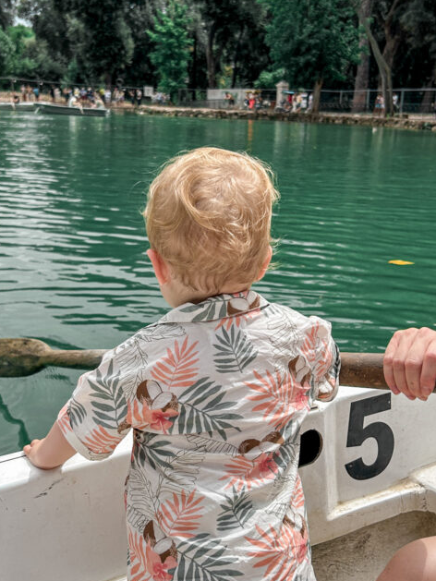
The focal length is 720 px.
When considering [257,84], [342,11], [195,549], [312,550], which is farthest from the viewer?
[257,84]

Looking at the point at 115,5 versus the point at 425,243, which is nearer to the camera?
the point at 425,243

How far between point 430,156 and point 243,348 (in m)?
18.9

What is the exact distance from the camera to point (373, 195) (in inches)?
489

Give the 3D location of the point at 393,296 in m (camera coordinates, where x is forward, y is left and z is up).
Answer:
(6.72, -1.62, -0.06)

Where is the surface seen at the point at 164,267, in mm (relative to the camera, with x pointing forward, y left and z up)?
(1283, 94, 41)

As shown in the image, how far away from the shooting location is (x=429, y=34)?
3309 centimetres

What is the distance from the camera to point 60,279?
6830mm

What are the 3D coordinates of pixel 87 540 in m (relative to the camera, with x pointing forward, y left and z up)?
(1.62, 0.29, -0.55)

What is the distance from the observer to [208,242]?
3.99ft

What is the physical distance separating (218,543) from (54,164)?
15.4 m

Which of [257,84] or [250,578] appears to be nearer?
[250,578]

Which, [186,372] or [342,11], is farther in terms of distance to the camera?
[342,11]

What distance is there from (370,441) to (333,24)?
125 feet

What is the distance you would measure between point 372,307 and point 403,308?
0.85 feet

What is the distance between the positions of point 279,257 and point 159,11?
4680cm

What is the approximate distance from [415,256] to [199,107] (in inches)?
1565

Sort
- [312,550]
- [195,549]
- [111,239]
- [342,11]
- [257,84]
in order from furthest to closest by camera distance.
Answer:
[257,84] > [342,11] > [111,239] > [312,550] > [195,549]

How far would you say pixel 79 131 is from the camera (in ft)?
88.1

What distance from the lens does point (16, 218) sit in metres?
9.51

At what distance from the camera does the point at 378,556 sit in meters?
2.10

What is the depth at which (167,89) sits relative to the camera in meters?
49.1

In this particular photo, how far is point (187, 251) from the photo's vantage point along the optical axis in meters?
1.23
